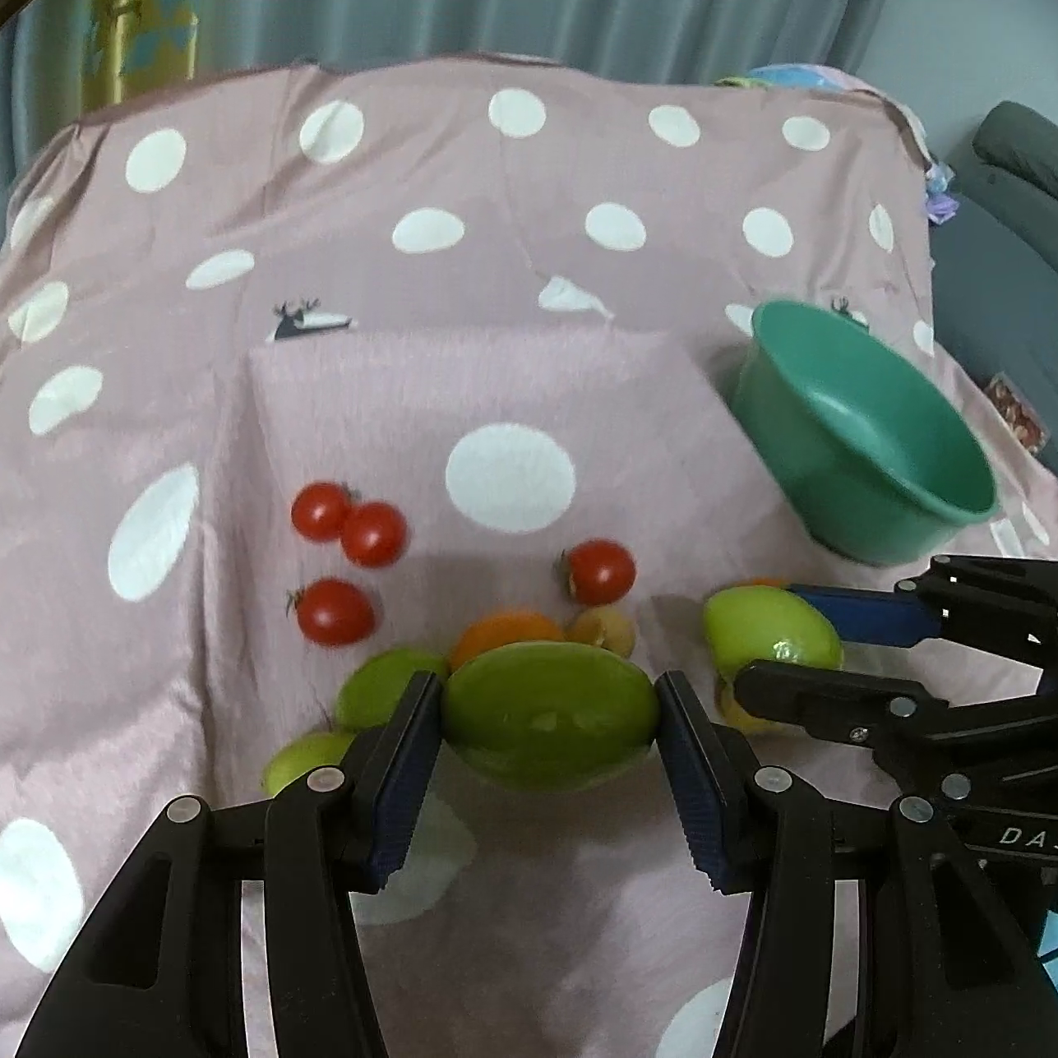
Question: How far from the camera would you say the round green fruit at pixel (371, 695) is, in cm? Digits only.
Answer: 15.8

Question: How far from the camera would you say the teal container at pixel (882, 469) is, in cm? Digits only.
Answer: 20.1

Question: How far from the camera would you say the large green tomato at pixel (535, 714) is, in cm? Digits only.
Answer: 9.9

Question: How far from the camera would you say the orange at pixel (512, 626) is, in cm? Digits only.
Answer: 17.0

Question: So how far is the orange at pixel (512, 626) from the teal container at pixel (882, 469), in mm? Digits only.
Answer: 184

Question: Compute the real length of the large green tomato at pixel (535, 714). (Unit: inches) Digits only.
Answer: 1.9

